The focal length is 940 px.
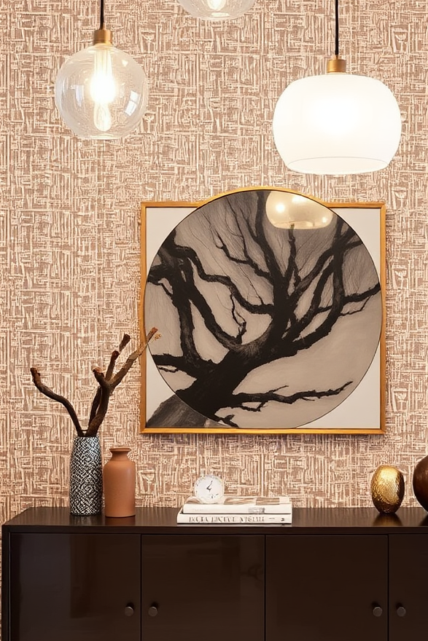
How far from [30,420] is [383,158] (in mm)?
1889

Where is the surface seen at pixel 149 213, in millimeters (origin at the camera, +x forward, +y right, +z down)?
(3335, -229, -380)

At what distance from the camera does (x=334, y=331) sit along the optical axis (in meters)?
3.29

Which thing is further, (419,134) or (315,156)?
(419,134)

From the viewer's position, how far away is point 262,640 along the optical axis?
2.95 meters

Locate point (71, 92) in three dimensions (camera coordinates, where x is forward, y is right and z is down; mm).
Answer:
(2144, -324, -520)

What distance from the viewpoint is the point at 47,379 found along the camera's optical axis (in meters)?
3.39

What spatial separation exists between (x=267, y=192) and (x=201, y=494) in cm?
106

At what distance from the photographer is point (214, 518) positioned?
9.84 ft

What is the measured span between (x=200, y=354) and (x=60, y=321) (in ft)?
1.68

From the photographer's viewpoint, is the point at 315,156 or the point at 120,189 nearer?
the point at 315,156

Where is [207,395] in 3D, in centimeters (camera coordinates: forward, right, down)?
(333, -2, 26)

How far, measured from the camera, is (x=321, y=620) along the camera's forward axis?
2.94 meters

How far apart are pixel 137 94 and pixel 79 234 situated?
4.06 feet

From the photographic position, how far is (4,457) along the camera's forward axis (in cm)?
341

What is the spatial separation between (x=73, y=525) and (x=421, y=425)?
1.24 m

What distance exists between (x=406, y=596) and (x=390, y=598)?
0.05 metres

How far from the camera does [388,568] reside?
293cm

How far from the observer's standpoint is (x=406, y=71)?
130 inches

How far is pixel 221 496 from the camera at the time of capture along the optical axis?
122 inches
